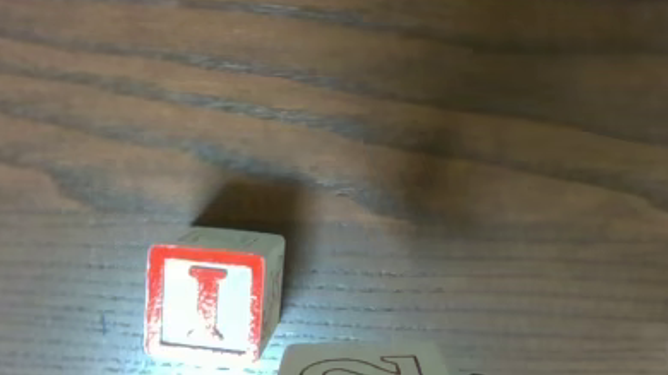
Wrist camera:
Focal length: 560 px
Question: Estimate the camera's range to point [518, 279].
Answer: Somewhere near 16.3 cm.

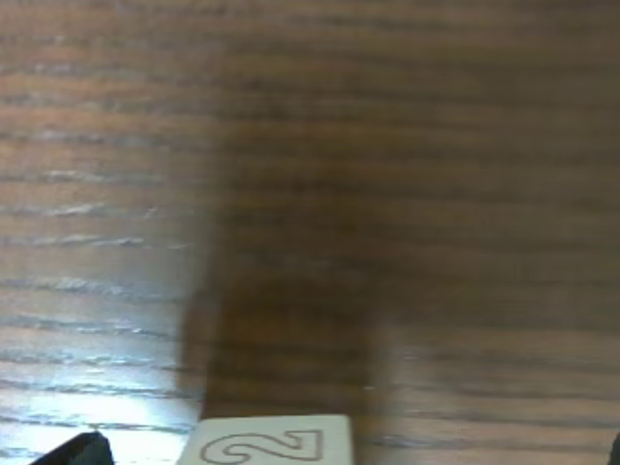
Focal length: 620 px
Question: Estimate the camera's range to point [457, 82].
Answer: Somewhere near 11.3 cm.

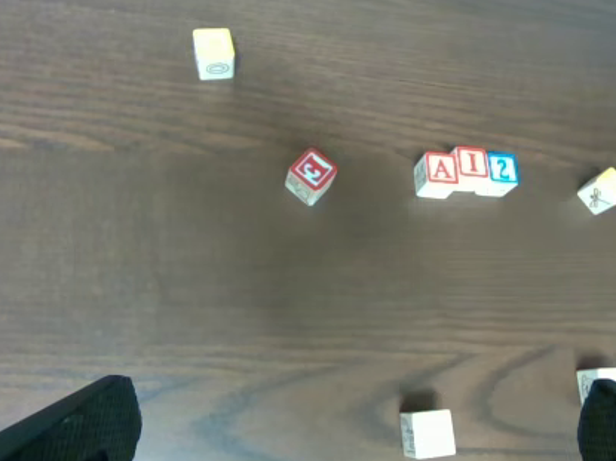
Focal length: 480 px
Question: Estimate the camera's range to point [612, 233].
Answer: Somewhere near 45.7 cm.

